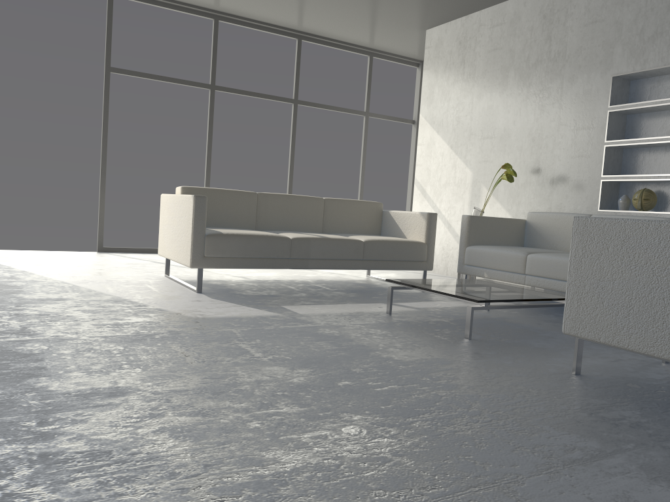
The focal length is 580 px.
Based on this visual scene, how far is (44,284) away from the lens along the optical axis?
11.3 ft

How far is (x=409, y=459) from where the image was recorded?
4.33 ft

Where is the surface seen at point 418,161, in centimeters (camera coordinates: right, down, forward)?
(88, -94, 611)

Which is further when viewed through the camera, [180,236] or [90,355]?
[180,236]

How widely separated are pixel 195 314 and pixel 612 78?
3408 mm

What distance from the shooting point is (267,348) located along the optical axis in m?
2.26

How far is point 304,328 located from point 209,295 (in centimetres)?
97

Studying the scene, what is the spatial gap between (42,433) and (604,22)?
4.49m

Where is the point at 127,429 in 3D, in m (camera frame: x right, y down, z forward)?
(-0.49, 0.42, 1.38)

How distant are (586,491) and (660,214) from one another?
322 centimetres

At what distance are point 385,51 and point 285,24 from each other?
1371 mm

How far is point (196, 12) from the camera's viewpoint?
5844 mm

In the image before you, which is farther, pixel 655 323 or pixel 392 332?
pixel 392 332

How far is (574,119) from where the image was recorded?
4481 millimetres

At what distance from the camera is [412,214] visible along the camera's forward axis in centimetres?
452

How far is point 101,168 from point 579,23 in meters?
4.35

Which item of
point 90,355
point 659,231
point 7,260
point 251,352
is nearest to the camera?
point 659,231

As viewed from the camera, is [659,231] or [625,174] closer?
[659,231]

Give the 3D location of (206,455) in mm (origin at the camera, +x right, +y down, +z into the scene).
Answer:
(-281, 447, 1268)

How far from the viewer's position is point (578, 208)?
443cm

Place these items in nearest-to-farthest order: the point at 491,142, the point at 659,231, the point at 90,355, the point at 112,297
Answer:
1. the point at 659,231
2. the point at 90,355
3. the point at 112,297
4. the point at 491,142

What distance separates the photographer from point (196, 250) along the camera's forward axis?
3.47 meters

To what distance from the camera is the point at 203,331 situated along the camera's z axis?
2490 millimetres
